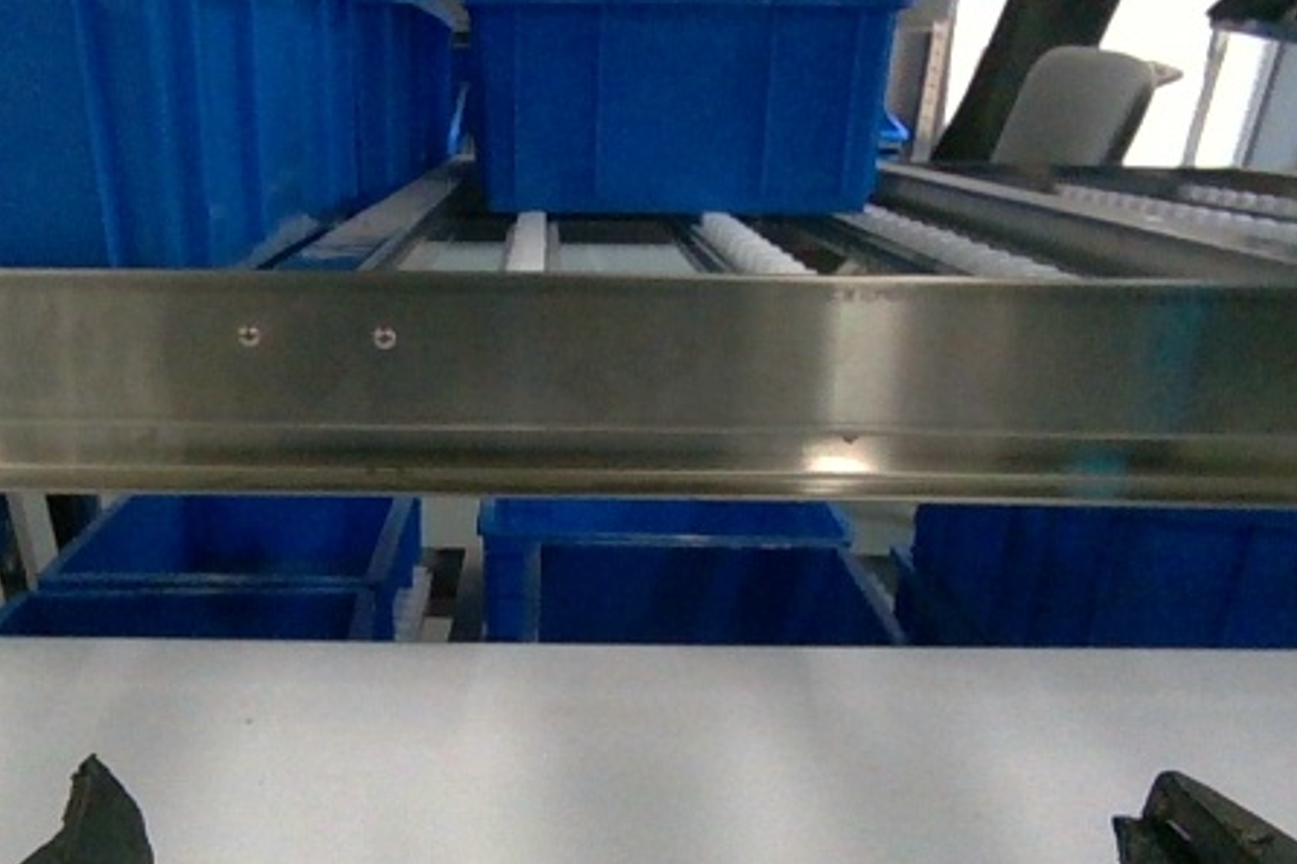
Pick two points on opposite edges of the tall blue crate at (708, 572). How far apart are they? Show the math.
Real span ≈ 39.7 cm
Edge pixels: (486, 569), (861, 575)
Span in the image = √((861 − 486)² + (575 − 569)²) = 375 px
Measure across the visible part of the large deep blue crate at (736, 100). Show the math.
Real span ≈ 32.0 cm
Edge pixels: (475, 100), (882, 100)
Span in the image = 882 − 475 = 407 px
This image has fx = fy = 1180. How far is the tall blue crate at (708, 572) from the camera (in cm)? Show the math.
Depth = focal length × real span ÷ span in the image = 1180 × 39.7 ÷ 375 = 124.9 cm
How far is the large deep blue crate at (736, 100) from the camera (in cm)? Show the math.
Depth = focal length × real span ÷ span in the image = 1180 × 32.0 ÷ 407 = 92.8 cm
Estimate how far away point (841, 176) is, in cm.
95.3
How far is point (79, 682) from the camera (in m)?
0.553
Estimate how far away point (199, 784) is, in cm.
49.5
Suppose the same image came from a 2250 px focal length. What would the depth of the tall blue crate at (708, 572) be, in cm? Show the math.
Depth = focal length × real span ÷ span in the image = 2250 × 39.7 ÷ 375 = 238.2 cm
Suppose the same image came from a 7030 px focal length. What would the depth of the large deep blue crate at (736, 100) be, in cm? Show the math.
Depth = focal length × real span ÷ span in the image = 7030 × 32.0 ÷ 407 = 552.7 cm
